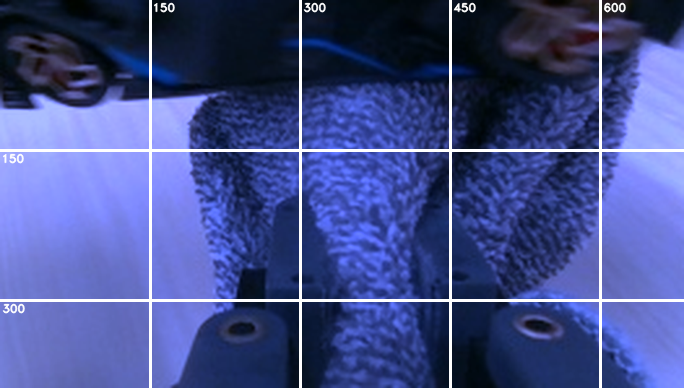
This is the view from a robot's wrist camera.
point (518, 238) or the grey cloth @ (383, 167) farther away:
point (518, 238)
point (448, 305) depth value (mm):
75
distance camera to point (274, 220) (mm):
88
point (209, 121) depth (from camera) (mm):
112
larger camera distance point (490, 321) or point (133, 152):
point (133, 152)
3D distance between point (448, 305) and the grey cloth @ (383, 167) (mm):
27
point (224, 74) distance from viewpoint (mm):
89
